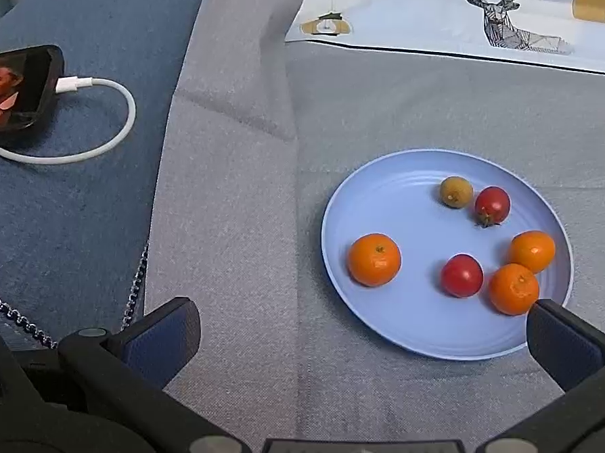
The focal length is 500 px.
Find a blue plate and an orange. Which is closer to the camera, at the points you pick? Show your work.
Blue plate: pixel (390, 195), depth ~ 41.2 cm
Orange: pixel (375, 255), depth ~ 34.2 cm
Depths: 34.2 < 41.2
Closer to the camera: orange
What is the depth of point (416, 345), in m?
0.324
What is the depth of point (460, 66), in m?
0.561
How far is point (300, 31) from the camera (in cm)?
58.1
